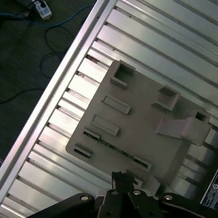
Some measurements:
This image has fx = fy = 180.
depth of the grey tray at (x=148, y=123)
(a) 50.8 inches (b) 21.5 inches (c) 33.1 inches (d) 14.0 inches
d

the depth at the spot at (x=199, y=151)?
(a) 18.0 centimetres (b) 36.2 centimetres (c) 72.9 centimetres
b

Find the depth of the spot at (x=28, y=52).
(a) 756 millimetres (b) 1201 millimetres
b

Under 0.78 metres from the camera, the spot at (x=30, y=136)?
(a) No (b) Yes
b

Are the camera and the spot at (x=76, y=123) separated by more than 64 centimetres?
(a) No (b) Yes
a

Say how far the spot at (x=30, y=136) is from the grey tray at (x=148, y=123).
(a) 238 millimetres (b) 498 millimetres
a

